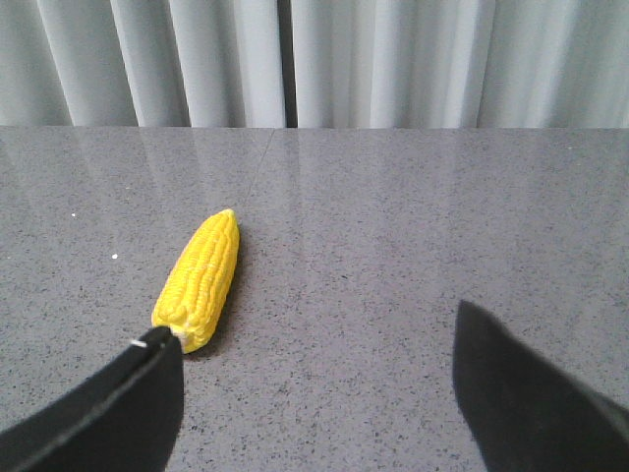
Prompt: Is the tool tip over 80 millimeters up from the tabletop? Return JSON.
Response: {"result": true}

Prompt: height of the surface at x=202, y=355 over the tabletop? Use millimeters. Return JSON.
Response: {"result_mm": 0}

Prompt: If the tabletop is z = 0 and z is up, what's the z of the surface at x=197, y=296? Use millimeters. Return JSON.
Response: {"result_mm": 45}

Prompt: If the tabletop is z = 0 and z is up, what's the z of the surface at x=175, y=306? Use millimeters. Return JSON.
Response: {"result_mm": 47}

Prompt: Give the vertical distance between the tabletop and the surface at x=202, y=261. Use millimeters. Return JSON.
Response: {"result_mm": 48}

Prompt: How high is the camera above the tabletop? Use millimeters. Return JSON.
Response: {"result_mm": 287}

